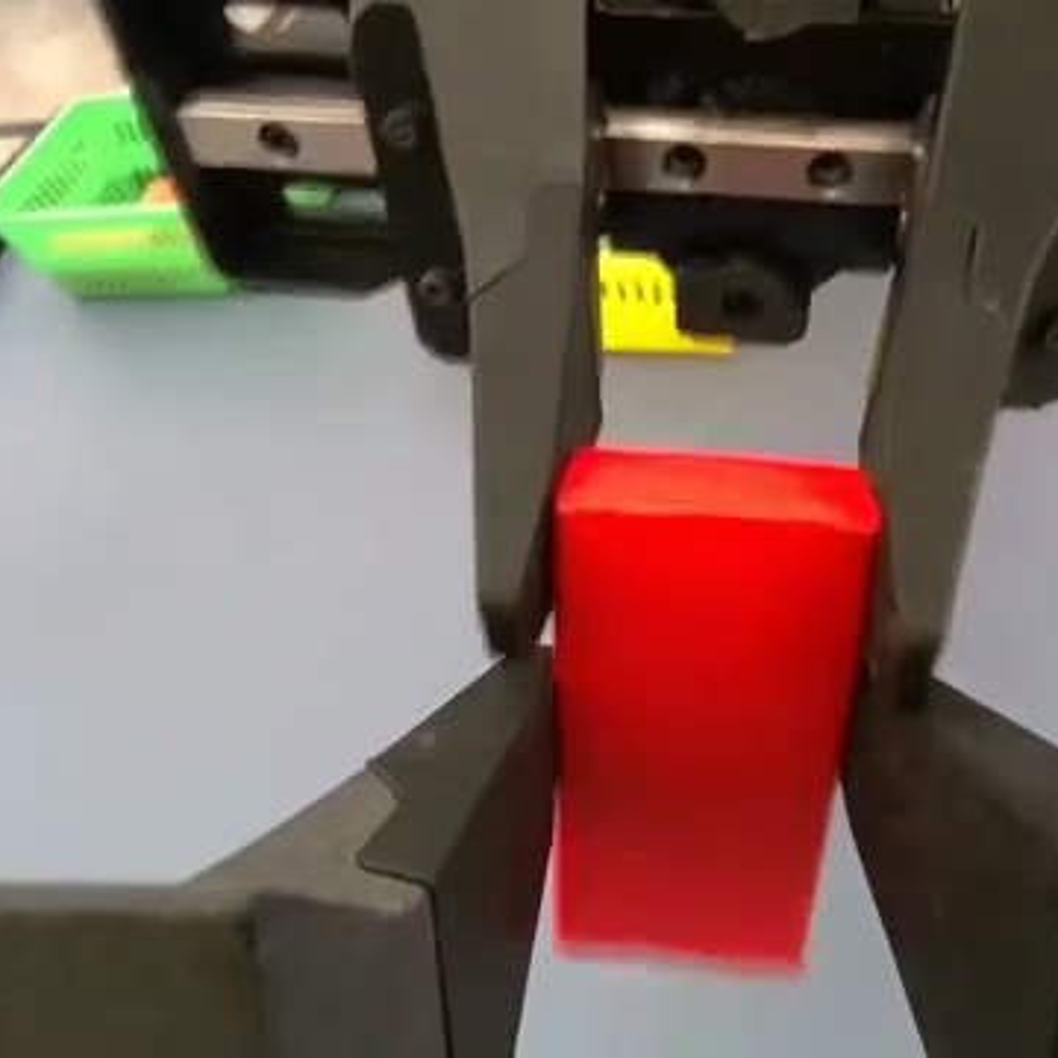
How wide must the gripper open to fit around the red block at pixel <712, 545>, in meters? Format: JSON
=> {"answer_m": 0.029}
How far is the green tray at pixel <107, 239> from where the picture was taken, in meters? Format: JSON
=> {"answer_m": 0.451}
